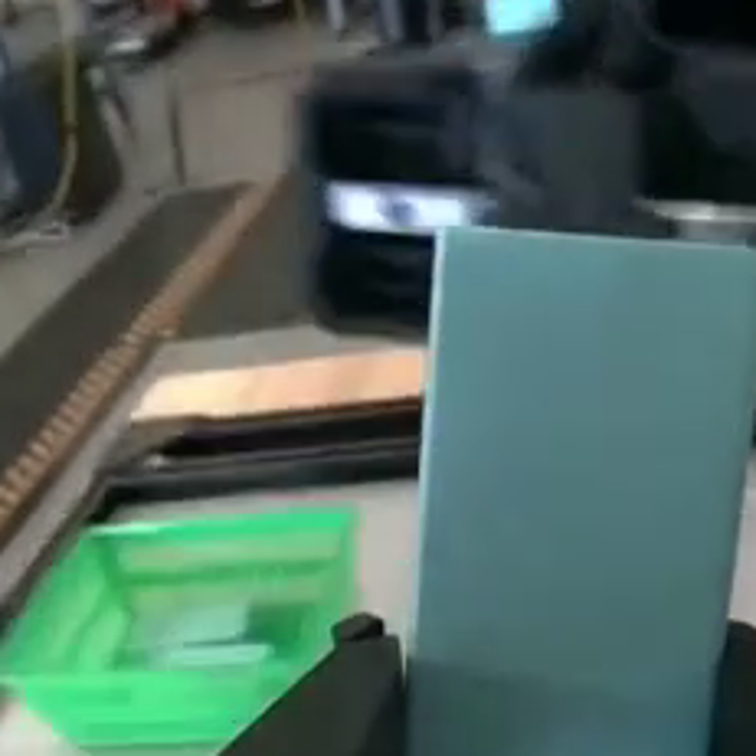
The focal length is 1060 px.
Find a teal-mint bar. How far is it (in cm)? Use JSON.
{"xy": [594, 328], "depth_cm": 9.4}
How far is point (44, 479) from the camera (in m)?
2.647
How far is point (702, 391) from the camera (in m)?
0.094
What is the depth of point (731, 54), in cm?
20.5
